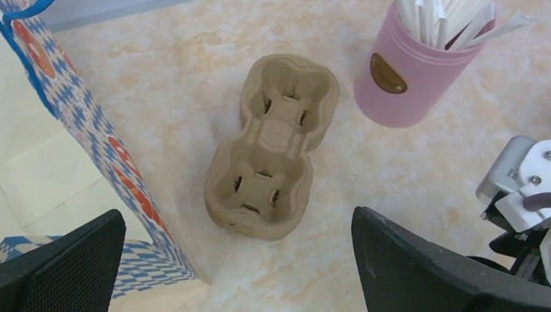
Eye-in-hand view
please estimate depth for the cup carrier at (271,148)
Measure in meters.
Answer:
0.425 meters
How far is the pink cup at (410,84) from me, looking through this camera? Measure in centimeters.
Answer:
45.7 centimeters
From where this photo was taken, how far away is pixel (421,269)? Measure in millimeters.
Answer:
96 millimeters
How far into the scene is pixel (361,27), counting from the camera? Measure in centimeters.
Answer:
61.0 centimeters
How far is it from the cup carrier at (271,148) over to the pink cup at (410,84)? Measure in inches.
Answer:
6.8 inches
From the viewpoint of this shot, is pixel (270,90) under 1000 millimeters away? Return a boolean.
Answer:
True
